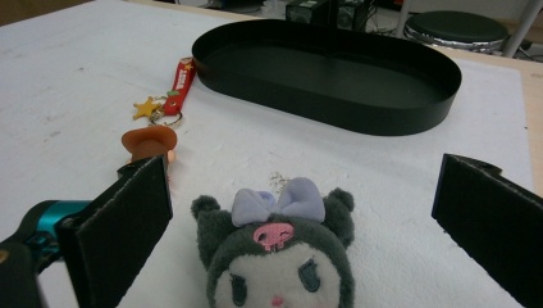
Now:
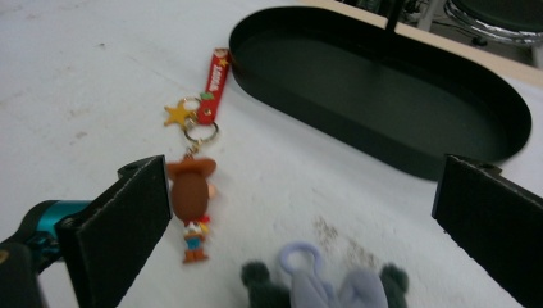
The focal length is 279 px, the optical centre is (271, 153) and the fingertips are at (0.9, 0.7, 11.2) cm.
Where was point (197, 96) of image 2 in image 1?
[165, 94]
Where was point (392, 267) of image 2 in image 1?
[339, 190]
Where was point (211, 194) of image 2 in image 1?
[171, 159]
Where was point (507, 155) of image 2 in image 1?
[441, 100]
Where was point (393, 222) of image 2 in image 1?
[346, 170]
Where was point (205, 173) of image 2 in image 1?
[167, 143]
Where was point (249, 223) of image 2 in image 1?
[208, 183]
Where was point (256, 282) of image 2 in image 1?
[205, 211]
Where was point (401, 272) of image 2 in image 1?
[346, 193]
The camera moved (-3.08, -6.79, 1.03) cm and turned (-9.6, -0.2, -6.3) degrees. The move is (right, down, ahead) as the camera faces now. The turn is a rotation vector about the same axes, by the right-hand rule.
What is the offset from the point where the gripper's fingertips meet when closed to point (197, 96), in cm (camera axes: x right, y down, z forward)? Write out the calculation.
In image 1: (165, 94)
Lens distortion: small
Without the rotation = (165, 94) rotated by (9.6, 0.2, 6.3) degrees = (170, 31)
Disparity in y = 31 - 96 = -65 px
Pixels from centre = 31 - 153 = -122 px
Depth = (focal length · move down - pixels from centre · move ahead) / disparity = (279 · (-6.79) - (-122) · 1.03) / (-65) = (-1894.41 - (-125.66)) / (-65) = -1768.75 / (-65) = 27.2 cm
Right of the camera = (x - centre x) · depth / focal length = (197 - 271) · 27.2 / 279 = -7.2 cm
Down from the camera = (y - centre y) · depth / focal length = (96 - 153) · 27.2 / 279 = -5.6 cm
From the fingertips = (right, down, depth) - fingertips = (-7.2, -5.6, 27.2) - (0.9, 0.7, 11.2) = (-8.1, -6.3, 16.0) cm
Between the fingers? no
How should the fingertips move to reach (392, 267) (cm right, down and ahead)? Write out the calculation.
In image 1: (339, 190)
Lens distortion: small
Without the rotation = (339, 190) rotated by (9.6, 0.2, 6.3) degrees = (337, 150)
Disparity in y = 150 - 267 = -117 px
Pixels from centre = 150 - 153 = -3 px
Depth = (focal length · move down - pixels from centre · move ahead) / disparity = (279 · (-6.79) - (-3) · 1.03) / (-117) = (-1894.41 - (-3.09)) / (-117) = -1891.32 / (-117) = 16.2 cm
Right of the camera = (x - centre x) · depth / focal length = (392 - 271) · 16.2 / 279 = 7.0 cm
Down from the camera = (y - centre y) · depth / focal length = (267 - 153) · 16.2 / 279 = 6.6 cm
From the fingertips = (right, down, depth) - fingertips = (7.0, 6.6, 16.2) - (0.9, 0.7, 11.2) = (6.1, 5.9, 5.0) cm
Between the fingers? no
